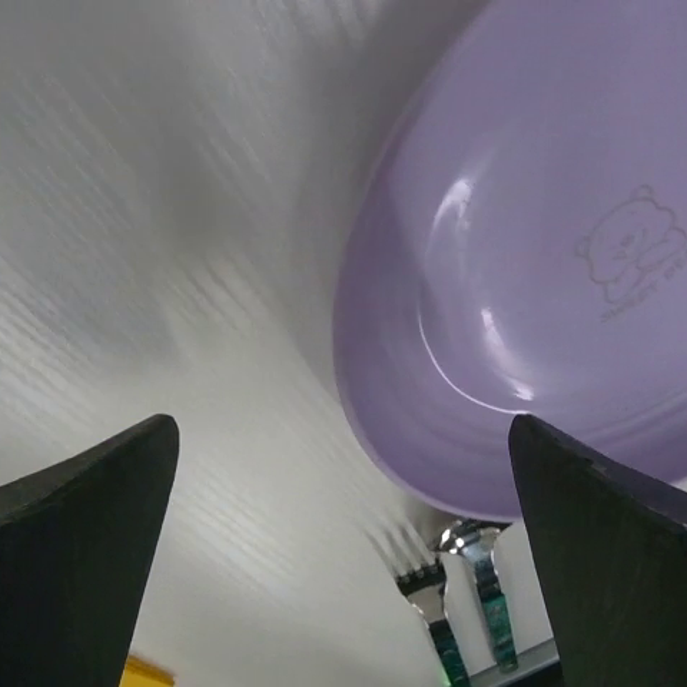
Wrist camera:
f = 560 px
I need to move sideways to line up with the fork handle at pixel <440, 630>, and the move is 4.8 centimetres right.
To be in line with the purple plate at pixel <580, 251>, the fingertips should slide 7.2 centimetres right.
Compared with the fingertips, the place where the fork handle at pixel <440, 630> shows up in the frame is lower.
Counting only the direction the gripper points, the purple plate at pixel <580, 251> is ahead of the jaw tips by 5.1 centimetres.
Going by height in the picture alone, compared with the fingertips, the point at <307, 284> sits higher.
